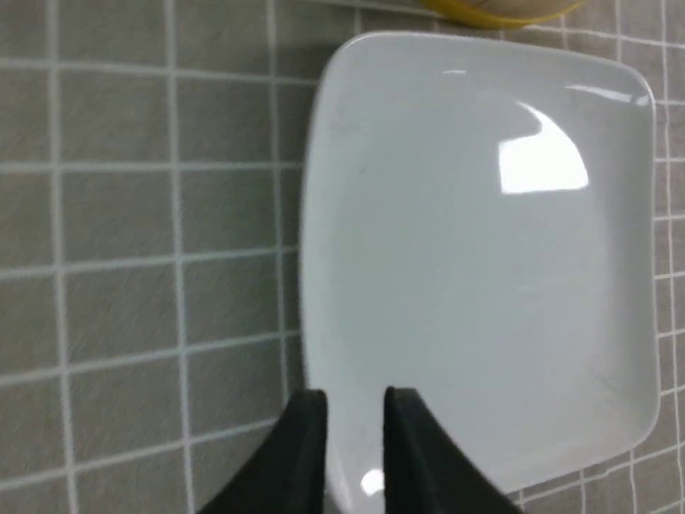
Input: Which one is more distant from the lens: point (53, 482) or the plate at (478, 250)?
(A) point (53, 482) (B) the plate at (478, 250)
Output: B
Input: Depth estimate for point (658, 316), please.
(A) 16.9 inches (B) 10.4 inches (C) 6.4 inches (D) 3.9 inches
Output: A
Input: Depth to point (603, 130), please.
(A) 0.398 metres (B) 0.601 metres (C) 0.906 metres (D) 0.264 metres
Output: A
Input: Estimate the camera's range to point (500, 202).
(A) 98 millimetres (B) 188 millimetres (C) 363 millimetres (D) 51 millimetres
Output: C
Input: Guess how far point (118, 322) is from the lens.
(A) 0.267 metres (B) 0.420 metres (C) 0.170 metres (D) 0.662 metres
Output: A
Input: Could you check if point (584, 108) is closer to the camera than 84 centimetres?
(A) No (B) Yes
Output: B
